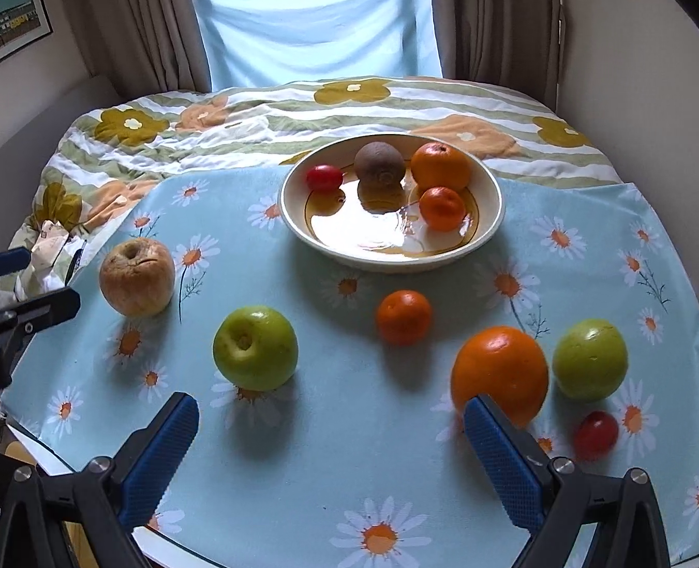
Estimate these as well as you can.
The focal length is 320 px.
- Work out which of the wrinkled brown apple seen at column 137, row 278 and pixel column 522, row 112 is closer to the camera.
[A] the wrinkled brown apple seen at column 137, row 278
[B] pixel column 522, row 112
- A
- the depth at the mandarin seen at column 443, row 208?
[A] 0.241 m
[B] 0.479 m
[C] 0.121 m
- A
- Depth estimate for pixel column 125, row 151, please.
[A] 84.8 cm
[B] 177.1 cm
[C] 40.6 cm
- A
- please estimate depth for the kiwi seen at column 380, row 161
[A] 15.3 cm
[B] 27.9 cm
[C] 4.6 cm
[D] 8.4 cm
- B
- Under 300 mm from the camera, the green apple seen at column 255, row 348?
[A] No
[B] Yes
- B
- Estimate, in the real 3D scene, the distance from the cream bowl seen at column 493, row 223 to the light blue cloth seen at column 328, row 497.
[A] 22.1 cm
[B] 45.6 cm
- A
